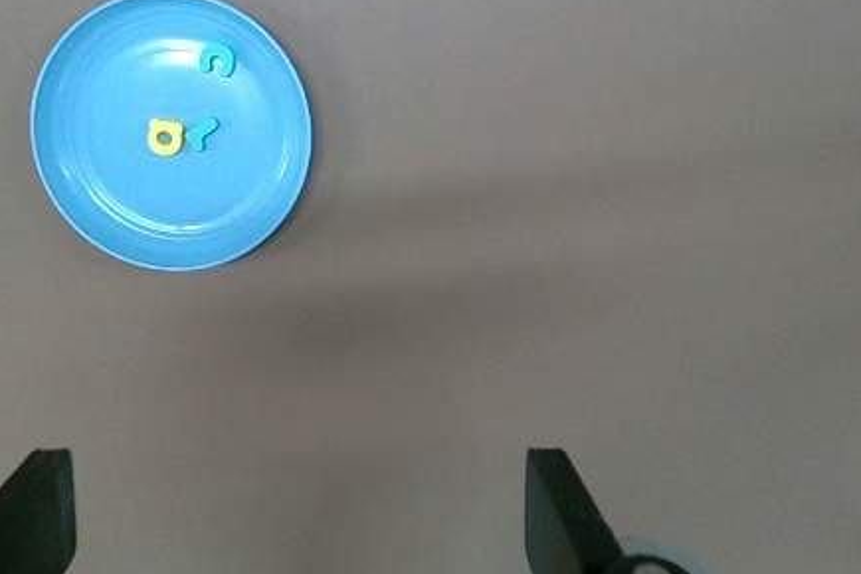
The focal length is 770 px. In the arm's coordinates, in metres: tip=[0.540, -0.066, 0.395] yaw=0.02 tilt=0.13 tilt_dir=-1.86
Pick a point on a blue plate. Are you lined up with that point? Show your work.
Blue plate: at (171, 107)
Where the gripper would land: (357, 146)
Error right in the picture ≈ -0.132 m
Error up in the picture ≈ 0.031 m
Picture right, in the arm's axes = (cos(yaw), sin(yaw)) = (cos(0.02), sin(0.02)) = (1.000, 0.020)
Picture up, in the arm's axes = (-sin(yaw), cos(yaw)) = (-0.020, 1.000)
Move = error right × picture right + error up × picture up = -0.132 × (1.000, 0.020) + 0.031 × (-0.020, 1.000) = (-0.133, 0.028) m
New position = tip + move = (0.540, -0.066) + (-0.133, 0.028) = (0.407, -0.038) m
Distance to move = √((-0.133)² + 0.028²) = 0.136 m
Lined up (within 0.02 m)? 0.136 ≥ 0.02, so no
